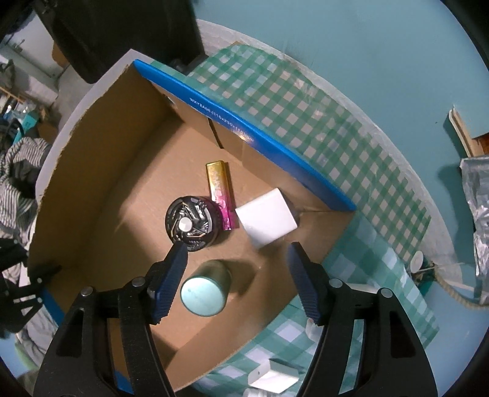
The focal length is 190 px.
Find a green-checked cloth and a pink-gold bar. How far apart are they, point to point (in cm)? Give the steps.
Green-checked cloth: pixel (306, 116), depth ≈ 56.3 cm
Pink-gold bar: pixel (221, 195), depth ≈ 20.6 cm
Gap in the image plane ≈ 36.9 cm
Depth gap = 56.3 - 20.6 = 35.7 cm
Distance = √(gap in the image plane² + depth gap²) = √(36.9² + 35.7²) = 51.3 cm
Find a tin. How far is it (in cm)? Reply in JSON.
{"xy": [205, 290], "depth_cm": 14.8}
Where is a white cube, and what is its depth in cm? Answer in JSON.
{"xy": [266, 217], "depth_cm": 18.7}
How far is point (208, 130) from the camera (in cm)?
18.0
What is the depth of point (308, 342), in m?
0.196
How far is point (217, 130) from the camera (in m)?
0.160
